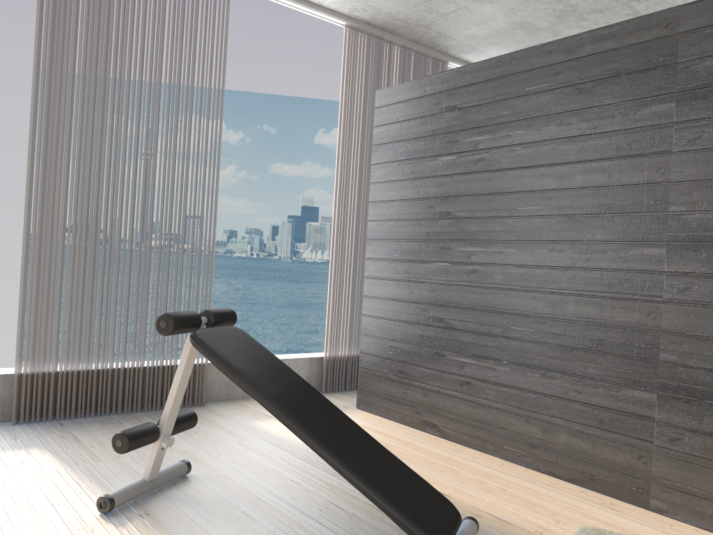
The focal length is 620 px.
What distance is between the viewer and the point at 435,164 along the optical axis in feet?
12.1

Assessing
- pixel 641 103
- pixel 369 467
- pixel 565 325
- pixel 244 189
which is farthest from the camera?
pixel 244 189

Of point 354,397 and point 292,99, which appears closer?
point 354,397

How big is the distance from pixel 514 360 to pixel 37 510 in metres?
2.22

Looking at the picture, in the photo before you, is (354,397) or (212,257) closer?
(212,257)

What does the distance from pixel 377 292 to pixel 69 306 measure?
183 centimetres

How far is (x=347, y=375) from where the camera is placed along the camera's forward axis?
4.69 metres

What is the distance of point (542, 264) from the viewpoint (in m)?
3.08

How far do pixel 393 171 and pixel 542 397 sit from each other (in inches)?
67.1

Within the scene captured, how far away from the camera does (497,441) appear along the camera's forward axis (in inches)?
128

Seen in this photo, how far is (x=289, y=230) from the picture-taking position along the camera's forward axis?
3312 centimetres

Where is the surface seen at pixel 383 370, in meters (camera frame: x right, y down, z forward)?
(0.17, 0.66, 3.96)

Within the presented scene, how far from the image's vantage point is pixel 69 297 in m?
3.43

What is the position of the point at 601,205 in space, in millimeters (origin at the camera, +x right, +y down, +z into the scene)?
(1130, -284, 2843)

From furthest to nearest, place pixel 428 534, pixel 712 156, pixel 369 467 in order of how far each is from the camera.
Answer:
pixel 712 156
pixel 369 467
pixel 428 534

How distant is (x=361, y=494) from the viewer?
8.50ft

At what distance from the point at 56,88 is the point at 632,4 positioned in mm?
3578

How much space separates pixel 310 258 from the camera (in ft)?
109

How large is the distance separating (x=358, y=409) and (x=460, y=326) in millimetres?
1059

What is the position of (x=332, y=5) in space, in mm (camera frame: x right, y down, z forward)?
(-168, -1834, 4319)

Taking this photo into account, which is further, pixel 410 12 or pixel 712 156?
pixel 410 12

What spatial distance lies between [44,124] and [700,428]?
11.4 feet

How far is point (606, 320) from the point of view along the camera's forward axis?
2798 millimetres
